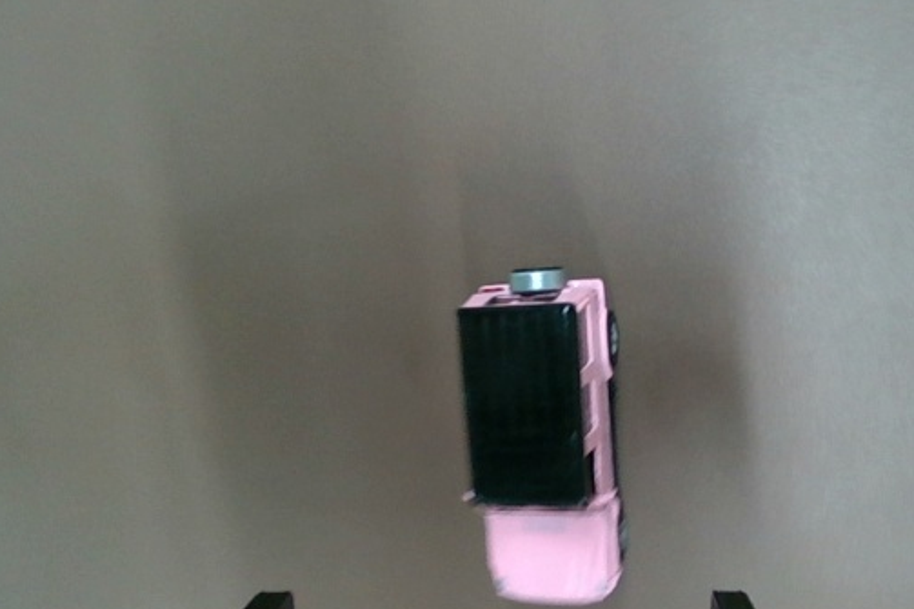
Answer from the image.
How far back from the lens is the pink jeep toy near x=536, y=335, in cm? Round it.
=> ~21 cm.
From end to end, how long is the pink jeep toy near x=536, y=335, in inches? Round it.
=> ~4 in.
